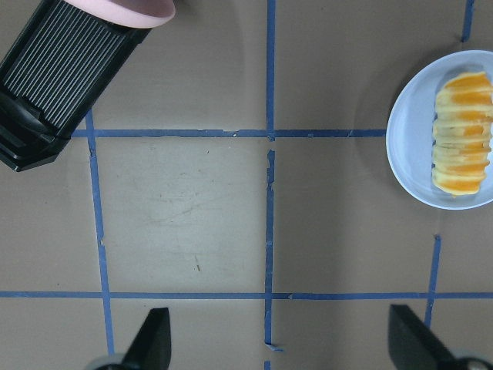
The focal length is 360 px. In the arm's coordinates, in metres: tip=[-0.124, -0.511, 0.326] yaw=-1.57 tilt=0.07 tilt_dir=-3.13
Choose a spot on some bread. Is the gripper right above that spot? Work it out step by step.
Bread: pixel (462, 132)
Spot straight below the gripper: (258, 183)
Gap right in the image ≈ 0.244 m
Gap up in the image ≈ 0.064 m
Image right, in the arm's axes = (cos(yaw), sin(yaw)) = (cos(-1.57), sin(-1.57)) = (0.001, -1.000)
Image up, in the arm's axes = (-sin(yaw), cos(yaw)) = (1.000, 0.001)
Move = gap right * image right + gap up * image up = 0.244 * (0.001, -1.000) + 0.064 * (1.000, 0.001) = (0.064, -0.244) m
Goal = tip + move = (-0.124, -0.511) + (0.064, -0.244) = (-0.060, -0.755) m
Distance to move = sqrt(0.064^2 + (-0.244)^2) = 0.252 m
Lined up (within 0.02 m)? 0.252 >= 0.02, so no
